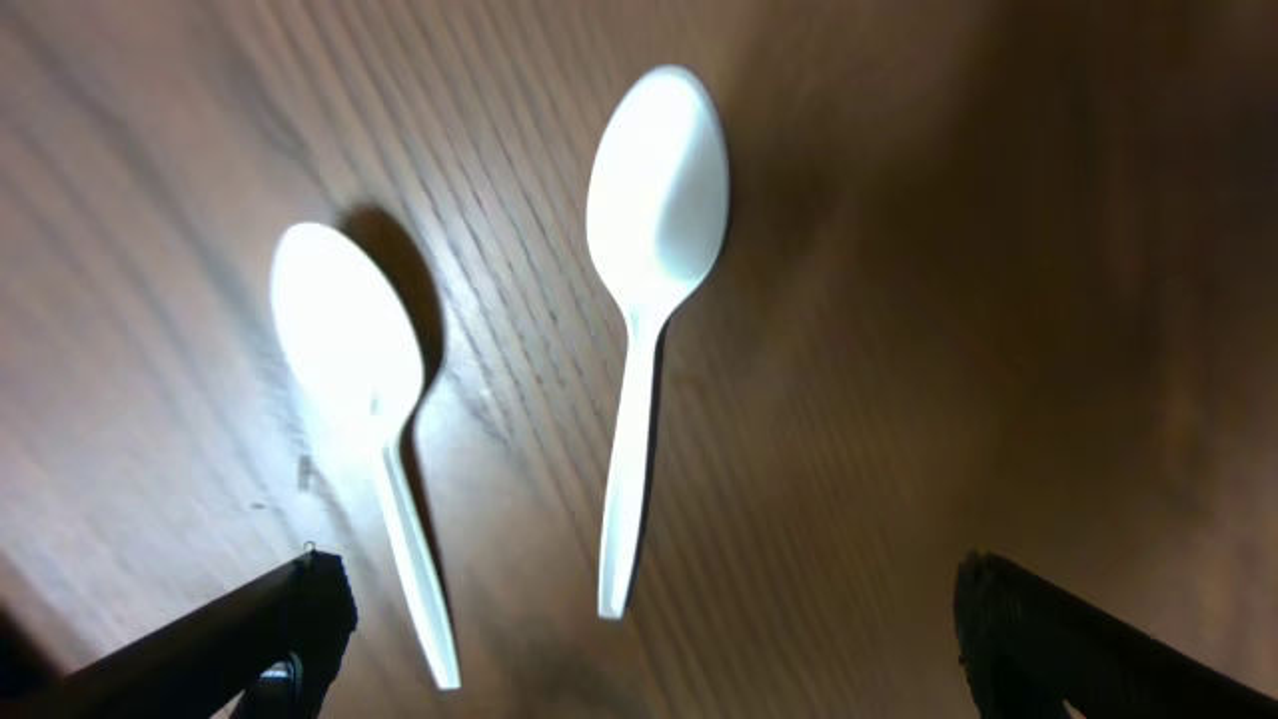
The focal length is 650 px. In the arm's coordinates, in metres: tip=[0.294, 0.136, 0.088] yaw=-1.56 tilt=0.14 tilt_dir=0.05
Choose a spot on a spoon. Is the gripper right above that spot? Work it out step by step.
Spoon: at (659, 176)
Where the gripper would land: (642, 371)
Gap right in the picture ~ 0.004 m
Gap up in the picture ~ 0.055 m
Picture right, in the arm's axes = (cos(yaw), sin(yaw)) = (cos(-1.56), sin(-1.56)) = (0.011, -1.000)
Picture up, in the arm's axes = (-sin(yaw), cos(yaw)) = (1.000, 0.011)
Move = gap right * picture right + gap up * picture up = 0.004 * (0.011, -1.000) + 0.055 * (1.000, 0.011) = (0.055, -0.003) m
Goal = tip + move = (0.294, 0.136) + (0.055, -0.003) = (0.349, 0.133) m
Length of the move = sqrt(0.055**2 + (-0.003)**2) = 0.055 m
Lined up (within 0.02 m)? 0.055 >= 0.02, so no
